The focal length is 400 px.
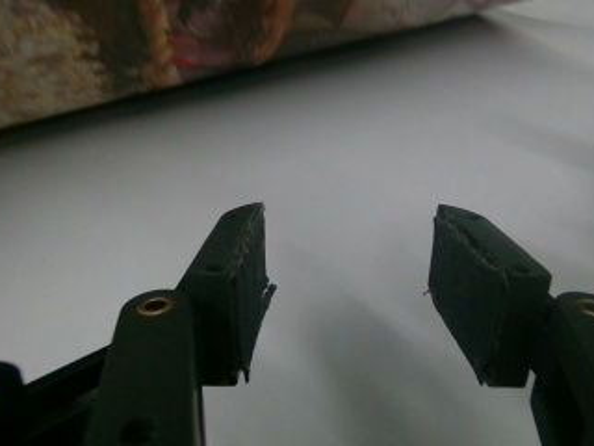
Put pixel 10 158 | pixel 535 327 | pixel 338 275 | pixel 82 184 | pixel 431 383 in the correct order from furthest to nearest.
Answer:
pixel 10 158, pixel 82 184, pixel 338 275, pixel 431 383, pixel 535 327

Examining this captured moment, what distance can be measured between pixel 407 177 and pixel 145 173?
0.11 meters

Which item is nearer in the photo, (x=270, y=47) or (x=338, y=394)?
(x=338, y=394)

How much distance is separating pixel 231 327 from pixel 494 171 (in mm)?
127

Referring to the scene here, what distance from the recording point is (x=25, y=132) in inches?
8.37

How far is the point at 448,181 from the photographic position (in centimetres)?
15.2

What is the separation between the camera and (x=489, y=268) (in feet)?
0.23

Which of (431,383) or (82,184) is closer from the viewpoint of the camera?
(431,383)

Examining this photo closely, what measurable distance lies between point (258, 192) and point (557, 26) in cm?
17.8

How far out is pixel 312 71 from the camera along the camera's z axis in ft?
0.68

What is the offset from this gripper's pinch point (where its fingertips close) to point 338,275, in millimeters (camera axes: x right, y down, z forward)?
(0, 11, 24)

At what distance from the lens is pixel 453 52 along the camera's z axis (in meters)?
0.20

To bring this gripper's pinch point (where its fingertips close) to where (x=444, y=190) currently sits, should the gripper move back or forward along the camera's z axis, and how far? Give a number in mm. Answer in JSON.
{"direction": "forward", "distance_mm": 38}

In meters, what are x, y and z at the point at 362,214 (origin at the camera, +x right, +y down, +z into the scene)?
(0.025, -0.003, 0.149)

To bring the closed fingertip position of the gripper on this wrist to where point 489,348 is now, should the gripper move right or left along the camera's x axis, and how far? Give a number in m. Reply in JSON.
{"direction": "right", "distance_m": 0.020}

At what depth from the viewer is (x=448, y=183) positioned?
15.2 centimetres

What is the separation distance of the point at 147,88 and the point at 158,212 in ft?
0.21

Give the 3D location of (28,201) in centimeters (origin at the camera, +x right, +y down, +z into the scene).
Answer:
(-11.6, -0.9, 18.0)

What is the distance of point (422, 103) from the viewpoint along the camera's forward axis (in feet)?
0.59

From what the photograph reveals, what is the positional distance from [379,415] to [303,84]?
0.508ft

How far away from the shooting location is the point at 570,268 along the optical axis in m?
0.12

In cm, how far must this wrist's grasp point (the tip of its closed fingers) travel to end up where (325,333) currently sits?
3.1

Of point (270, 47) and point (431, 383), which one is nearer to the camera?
point (431, 383)

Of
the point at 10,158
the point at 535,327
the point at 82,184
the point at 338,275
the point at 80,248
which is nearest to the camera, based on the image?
the point at 535,327

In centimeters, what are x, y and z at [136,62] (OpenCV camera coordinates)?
(-6.9, -6.9, 17.7)

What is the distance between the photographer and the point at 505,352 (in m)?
0.07

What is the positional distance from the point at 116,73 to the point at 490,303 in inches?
6.95
